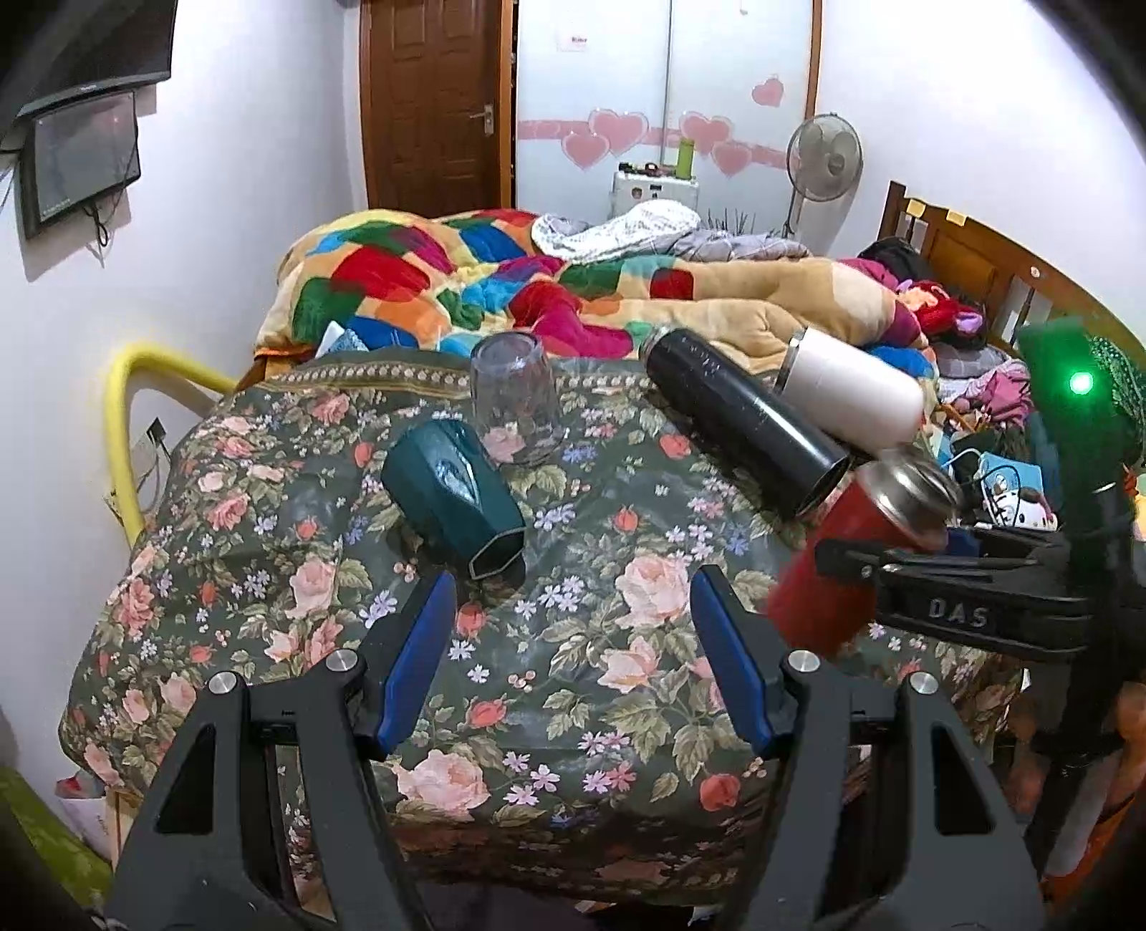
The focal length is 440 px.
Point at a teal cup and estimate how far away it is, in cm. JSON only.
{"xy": [451, 495], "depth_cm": 24.0}
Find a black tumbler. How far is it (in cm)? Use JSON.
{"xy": [797, 463], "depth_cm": 27.1}
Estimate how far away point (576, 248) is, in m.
0.912
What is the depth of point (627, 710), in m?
0.208
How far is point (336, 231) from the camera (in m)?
0.713
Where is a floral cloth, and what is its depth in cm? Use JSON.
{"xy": [574, 754], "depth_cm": 18.9}
